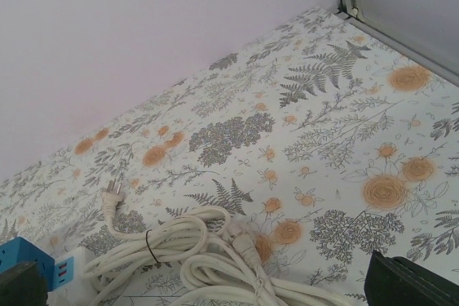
How big is the gap between the gripper tips and the blue cube at pixel x=18, y=251?
(A) 59.6cm
(B) 36.6cm
(C) 22.5cm
(B)
